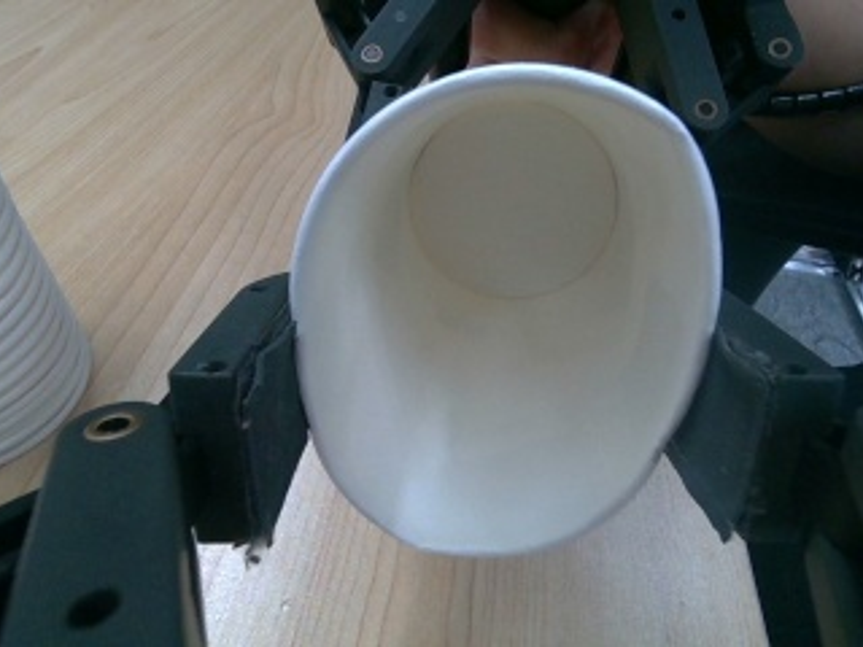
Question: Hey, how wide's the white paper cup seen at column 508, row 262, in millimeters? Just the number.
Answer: 63

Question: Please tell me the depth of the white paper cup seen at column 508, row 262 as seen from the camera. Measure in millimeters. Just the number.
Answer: 139

